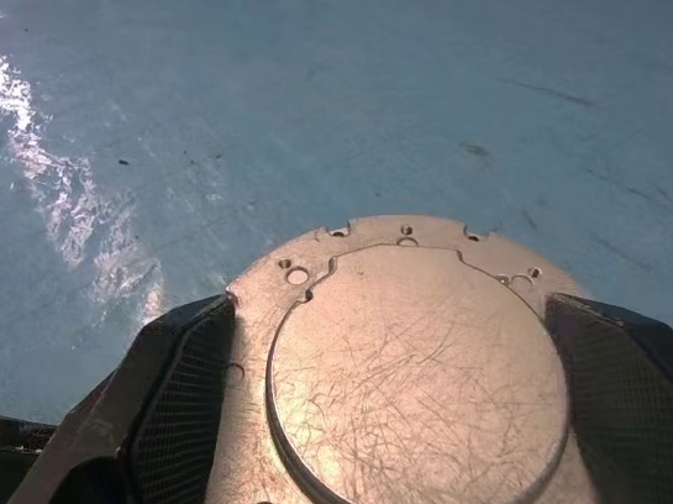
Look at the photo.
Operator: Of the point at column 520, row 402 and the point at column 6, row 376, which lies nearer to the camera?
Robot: the point at column 520, row 402
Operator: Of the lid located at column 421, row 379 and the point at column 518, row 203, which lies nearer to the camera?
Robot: the lid located at column 421, row 379
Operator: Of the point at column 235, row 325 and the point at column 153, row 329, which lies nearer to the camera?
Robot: the point at column 153, row 329
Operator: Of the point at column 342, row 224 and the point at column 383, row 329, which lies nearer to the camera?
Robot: the point at column 383, row 329
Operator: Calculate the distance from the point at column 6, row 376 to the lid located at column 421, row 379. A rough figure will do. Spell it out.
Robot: twelve centimetres
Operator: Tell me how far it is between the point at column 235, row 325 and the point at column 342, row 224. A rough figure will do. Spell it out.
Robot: nine centimetres
